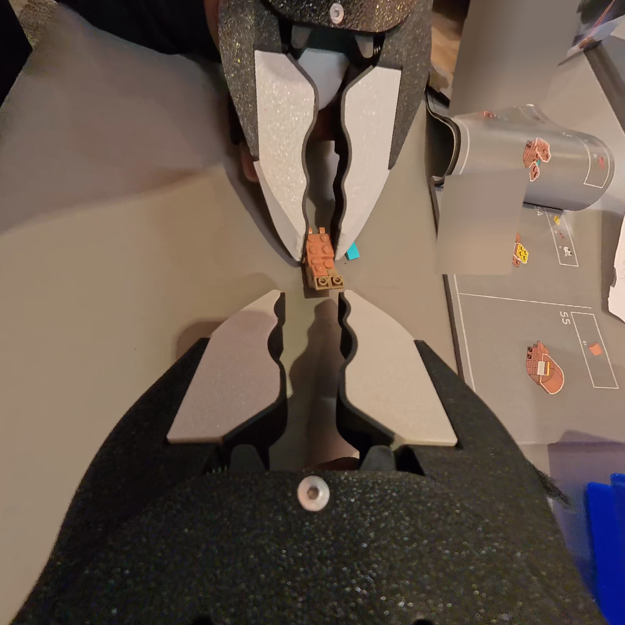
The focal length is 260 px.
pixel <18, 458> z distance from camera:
113mm
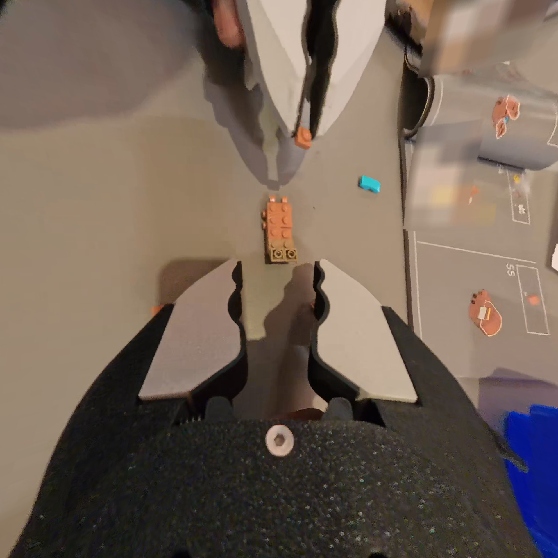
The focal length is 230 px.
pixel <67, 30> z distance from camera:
164mm
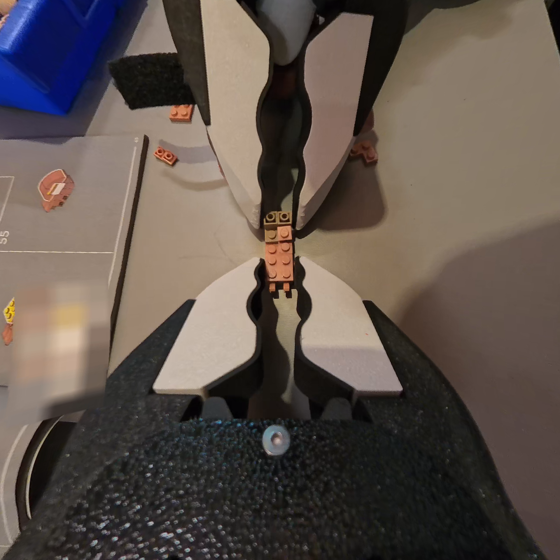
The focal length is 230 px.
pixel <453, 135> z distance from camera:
158mm
